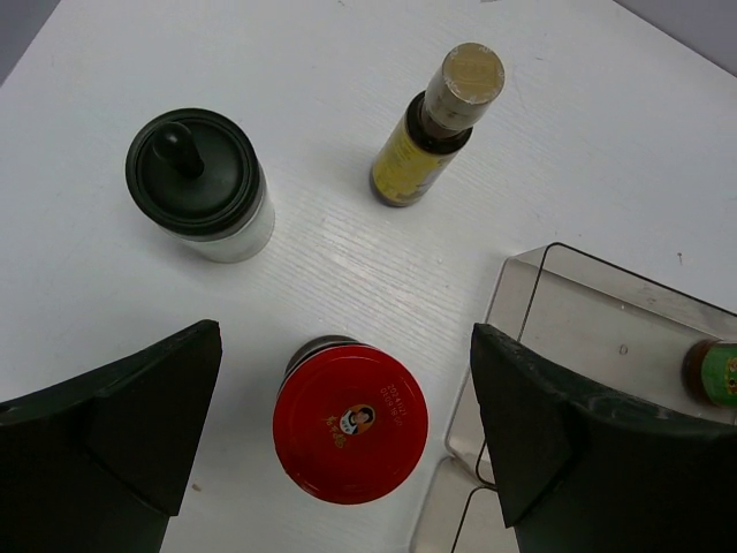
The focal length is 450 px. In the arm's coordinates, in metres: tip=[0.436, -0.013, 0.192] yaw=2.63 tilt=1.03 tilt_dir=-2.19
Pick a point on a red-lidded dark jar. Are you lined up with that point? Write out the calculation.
Red-lidded dark jar: pixel (351, 409)
Where the gripper would land if lowered vertically: (311, 337)
Error right in the picture ≈ 0.010 m
Error up in the picture ≈ -0.031 m
Picture right, in the arm's axes = (cos(yaw), sin(yaw)) = (cos(2.63), sin(2.63)) = (-0.872, 0.490)
Picture up, in the arm's axes = (-sin(yaw), cos(yaw)) = (-0.490, -0.872)
Move = error right × picture right + error up × picture up = 0.010 × (-0.872, 0.490) + (-0.031) × (-0.490, -0.872) = (0.006, 0.032) m
Goal = tip + move = (0.436, -0.013) + (0.006, 0.032) = (0.442, 0.019) m
Length of the move = √(0.006² + 0.032²) = 0.033 m
Lined up (within 0.02 m)? 0.033 ≥ 0.02, so no
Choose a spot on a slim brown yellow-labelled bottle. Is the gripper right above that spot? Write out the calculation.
Slim brown yellow-labelled bottle: pixel (433, 129)
Where the gripper would land if lowered vertically: (311, 337)
Error right in the picture ≈ 0.049 m
Error up in the picture ≈ 0.100 m
Picture right, in the arm's axes = (cos(yaw), sin(yaw)) = (cos(2.63), sin(2.63)) = (-0.872, 0.490)
Picture up, in the arm's axes = (-sin(yaw), cos(yaw)) = (-0.490, -0.872)
Move = error right × picture right + error up × picture up = 0.049 × (-0.872, 0.490) + 0.100 × (-0.490, -0.872) = (-0.092, -0.063) m
Goal = tip + move = (0.436, -0.013) + (-0.092, -0.063) = (0.344, -0.076) m
Length of the move = √((-0.092)² + (-0.063)²) = 0.112 m
Lined up (within 0.02 m)? 0.112 ≥ 0.02, so no
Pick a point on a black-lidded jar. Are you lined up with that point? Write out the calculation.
Black-lidded jar: pixel (196, 179)
Where the gripper would land if lowered vertically: (311, 337)
Error right in the picture ≈ -0.063 m
Error up in the picture ≈ 0.073 m
Picture right, in the arm's axes = (cos(yaw), sin(yaw)) = (cos(2.63), sin(2.63)) = (-0.872, 0.490)
Picture up, in the arm's axes = (-sin(yaw), cos(yaw)) = (-0.490, -0.872)
Move = error right × picture right + error up × picture up = -0.063 × (-0.872, 0.490) + 0.073 × (-0.490, -0.872) = (0.019, -0.095) m
Goal = tip + move = (0.436, -0.013) + (0.019, -0.095) = (0.455, -0.108) m
Length of the move = √(0.019² + (-0.095)²) = 0.097 m
Lined up (within 0.02 m)? 0.097 ≥ 0.02, so no
